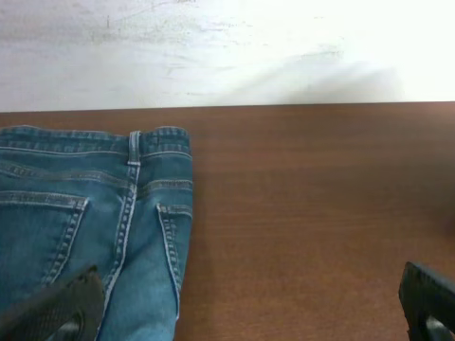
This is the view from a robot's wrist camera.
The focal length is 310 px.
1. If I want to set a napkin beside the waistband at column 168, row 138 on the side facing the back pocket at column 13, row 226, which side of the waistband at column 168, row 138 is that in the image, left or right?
left
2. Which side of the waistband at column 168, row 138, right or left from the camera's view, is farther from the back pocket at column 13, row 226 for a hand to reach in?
right
